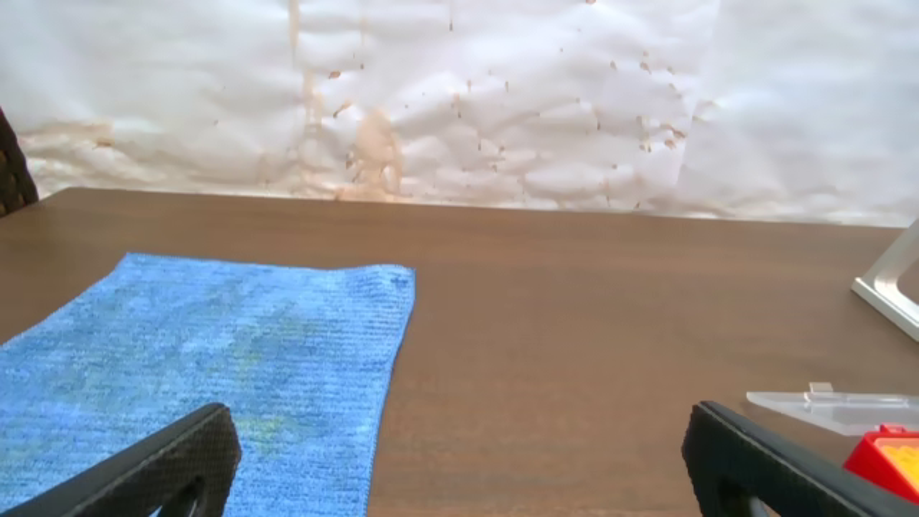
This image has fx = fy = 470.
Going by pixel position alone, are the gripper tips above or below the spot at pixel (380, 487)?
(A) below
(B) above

(B)

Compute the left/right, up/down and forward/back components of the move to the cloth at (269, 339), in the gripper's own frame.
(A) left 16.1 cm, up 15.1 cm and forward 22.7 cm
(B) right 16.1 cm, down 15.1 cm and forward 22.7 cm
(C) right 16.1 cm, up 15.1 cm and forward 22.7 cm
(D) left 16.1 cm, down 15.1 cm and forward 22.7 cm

(D)

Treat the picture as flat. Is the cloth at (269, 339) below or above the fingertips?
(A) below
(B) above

(B)

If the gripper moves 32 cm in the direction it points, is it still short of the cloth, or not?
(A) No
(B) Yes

(A)

